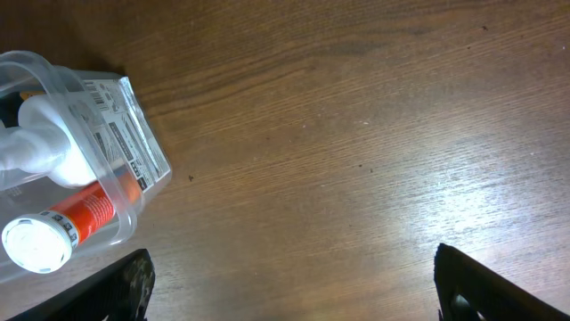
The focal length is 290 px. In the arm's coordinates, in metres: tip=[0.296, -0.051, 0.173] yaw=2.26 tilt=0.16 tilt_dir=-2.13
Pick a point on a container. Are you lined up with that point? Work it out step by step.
Container: pixel (92, 94)
Going straight down, the gripper lands at: (293, 142)
Offset right in the picture: about -0.141 m
Offset up in the picture: about 0.047 m
Picture right, in the arm's axes = (cos(yaw), sin(yaw)) = (cos(2.26), sin(2.26)) = (-0.636, 0.772)
Picture up, in the arm's axes = (-sin(yaw), cos(yaw)) = (-0.772, -0.636)
Move = offset right * picture right + offset up * picture up = -0.141 * (-0.636, 0.772) + 0.047 * (-0.772, -0.636) = (0.053, -0.139) m
Goal = tip + move = (0.296, -0.051) + (0.053, -0.139) = (0.349, -0.190) m
Distance to move = sqrt(0.053^2 + (-0.139)^2) = 0.149 m
Lined up (within 0.02 m)? 0.149 >= 0.02, so no
